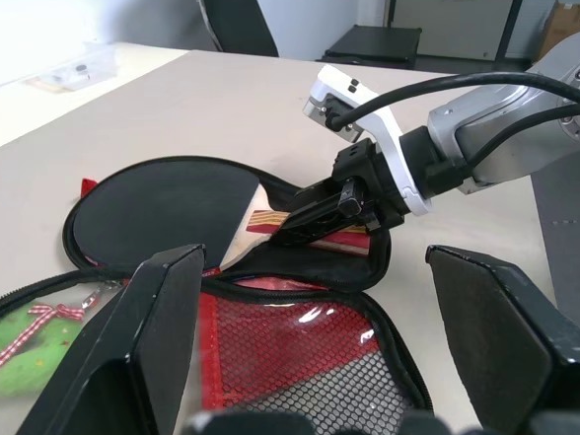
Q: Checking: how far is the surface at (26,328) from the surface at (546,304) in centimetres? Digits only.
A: 27.7
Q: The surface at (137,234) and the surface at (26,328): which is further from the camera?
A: surface at (137,234)
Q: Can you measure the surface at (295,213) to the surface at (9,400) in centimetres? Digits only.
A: 20.6
